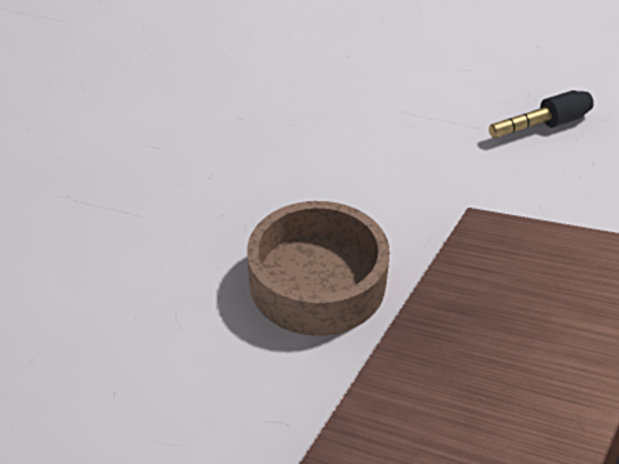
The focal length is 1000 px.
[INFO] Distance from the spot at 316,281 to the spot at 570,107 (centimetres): 14.8
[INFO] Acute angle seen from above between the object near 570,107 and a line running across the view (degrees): 26
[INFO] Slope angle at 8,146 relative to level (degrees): 0
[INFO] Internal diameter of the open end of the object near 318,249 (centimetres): 4.3
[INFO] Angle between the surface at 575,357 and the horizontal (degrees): 13
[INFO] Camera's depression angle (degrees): 44
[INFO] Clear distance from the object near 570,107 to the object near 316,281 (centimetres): 8.5
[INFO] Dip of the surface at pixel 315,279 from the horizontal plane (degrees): 0
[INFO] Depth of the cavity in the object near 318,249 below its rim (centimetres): 1.4
